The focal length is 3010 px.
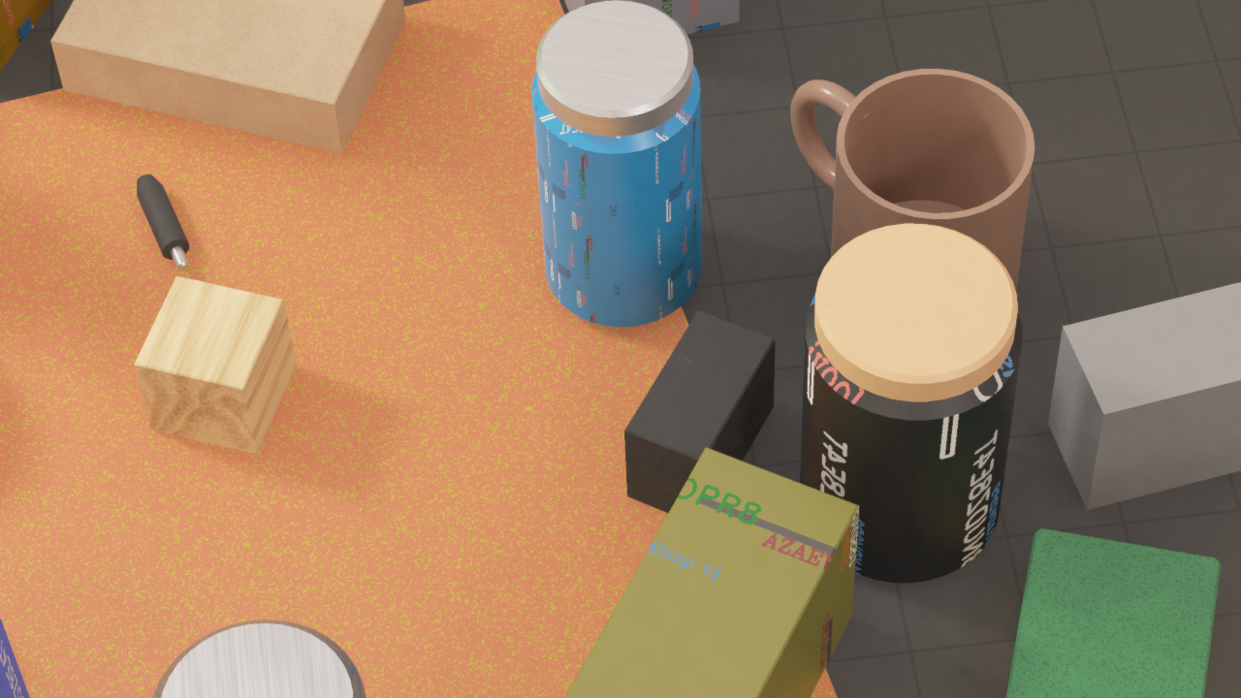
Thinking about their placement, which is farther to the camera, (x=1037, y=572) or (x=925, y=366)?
(x=1037, y=572)

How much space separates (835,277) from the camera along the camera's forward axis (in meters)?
1.09

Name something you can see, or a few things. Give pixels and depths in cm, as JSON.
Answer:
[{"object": "mug", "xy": [923, 157], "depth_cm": 125.7}]

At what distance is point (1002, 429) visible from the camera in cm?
111.2

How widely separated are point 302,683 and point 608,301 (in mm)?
265

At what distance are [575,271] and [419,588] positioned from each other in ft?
0.48

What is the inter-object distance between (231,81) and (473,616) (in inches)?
10.80

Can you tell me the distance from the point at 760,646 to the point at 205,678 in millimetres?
195

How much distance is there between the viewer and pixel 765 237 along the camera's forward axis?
4.184 ft

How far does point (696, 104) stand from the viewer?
3.821ft

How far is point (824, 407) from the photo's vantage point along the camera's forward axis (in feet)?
3.61

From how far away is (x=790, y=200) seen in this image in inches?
50.68

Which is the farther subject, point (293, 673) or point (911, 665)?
point (911, 665)

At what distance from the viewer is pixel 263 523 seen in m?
1.19

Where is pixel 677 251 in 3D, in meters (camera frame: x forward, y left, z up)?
(1.214, -0.023, 0.039)

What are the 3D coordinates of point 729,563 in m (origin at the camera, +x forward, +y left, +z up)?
(1.084, -0.039, -0.077)

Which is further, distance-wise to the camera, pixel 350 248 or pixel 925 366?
pixel 350 248

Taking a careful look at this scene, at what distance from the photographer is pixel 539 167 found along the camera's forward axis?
119.3cm
